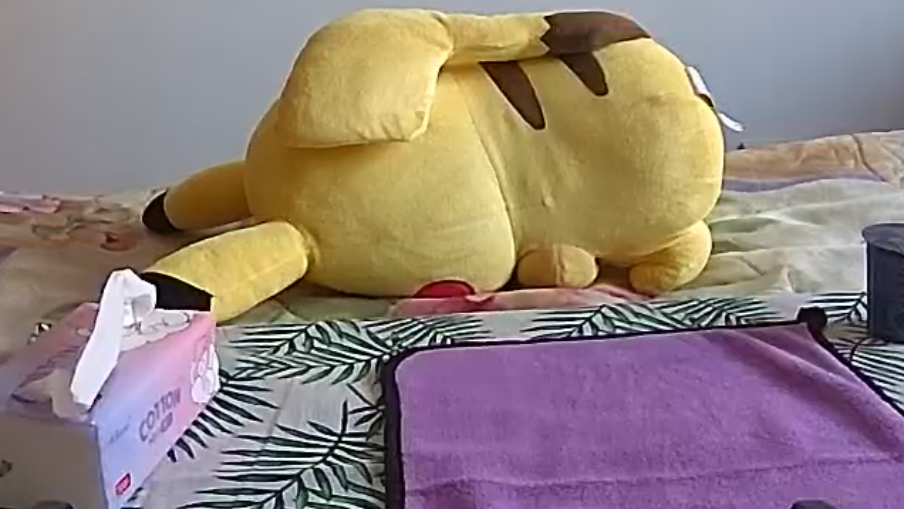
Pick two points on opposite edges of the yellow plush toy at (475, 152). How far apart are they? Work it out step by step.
Real size ≈ 42.8 cm
Opposite edges: (208, 169), (721, 138)
Size in the image = √((721 - 208)² + (169 - 138)²) = 514 px
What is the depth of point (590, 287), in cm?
80.0
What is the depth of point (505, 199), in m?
0.774
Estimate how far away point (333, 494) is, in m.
0.475
